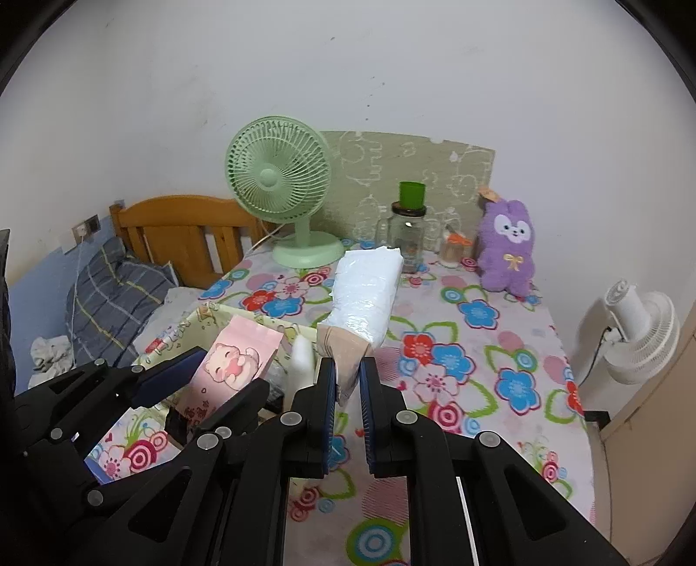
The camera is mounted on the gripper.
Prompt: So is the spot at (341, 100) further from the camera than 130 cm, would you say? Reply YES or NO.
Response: NO

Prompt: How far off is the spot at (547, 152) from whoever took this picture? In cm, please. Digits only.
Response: 42.4

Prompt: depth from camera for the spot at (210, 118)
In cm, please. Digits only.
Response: 59.4

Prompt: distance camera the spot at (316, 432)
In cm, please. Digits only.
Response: 7.4

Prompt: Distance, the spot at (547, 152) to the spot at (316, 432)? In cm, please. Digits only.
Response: 70.9

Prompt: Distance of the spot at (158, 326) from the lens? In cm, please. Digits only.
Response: 52.7

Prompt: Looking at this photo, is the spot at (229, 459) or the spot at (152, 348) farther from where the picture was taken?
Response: spot at (152, 348)

